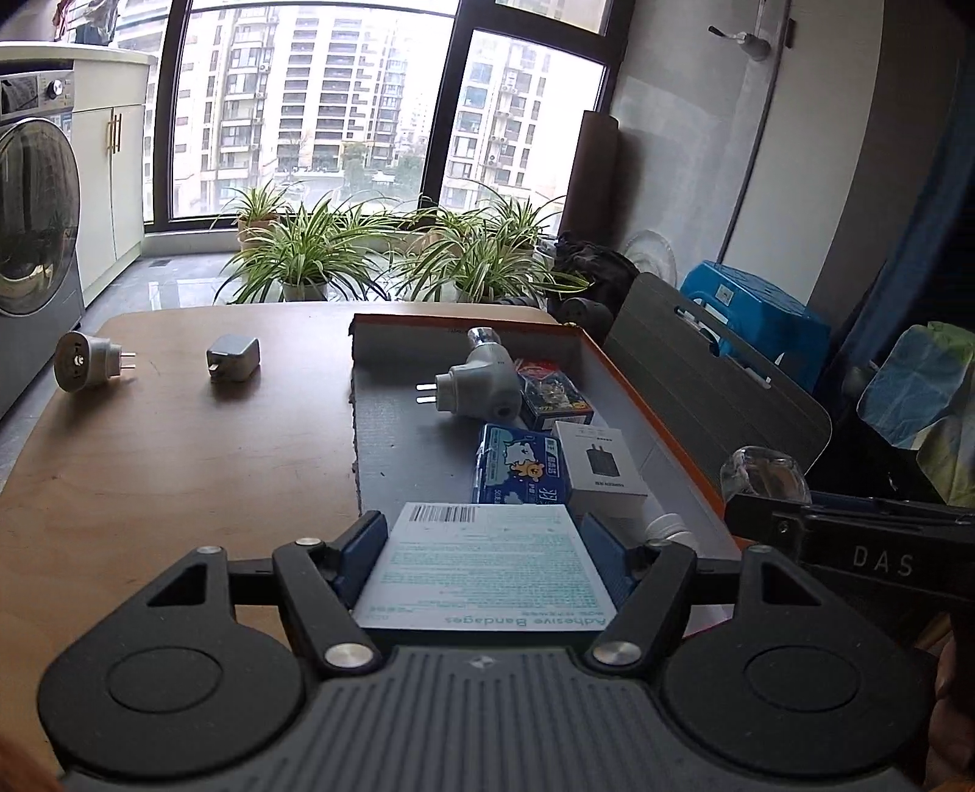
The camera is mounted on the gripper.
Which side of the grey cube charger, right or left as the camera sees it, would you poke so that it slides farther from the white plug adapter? right
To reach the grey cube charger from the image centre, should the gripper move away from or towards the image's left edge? towards
